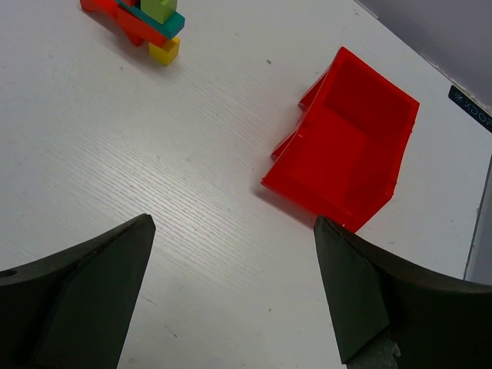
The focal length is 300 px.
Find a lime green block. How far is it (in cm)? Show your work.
Pixel: (159, 11)
Opposite edges: (142, 11), (174, 11)
Size in pixels = 174 - 142 = 32 px
Real size ≈ 3.0 cm
Depth = focal length * real size / size in pixels = 300 * 3.0 / 32 = 28.1 cm
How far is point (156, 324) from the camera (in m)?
0.282
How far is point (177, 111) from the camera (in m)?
0.345
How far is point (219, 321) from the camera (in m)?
0.300
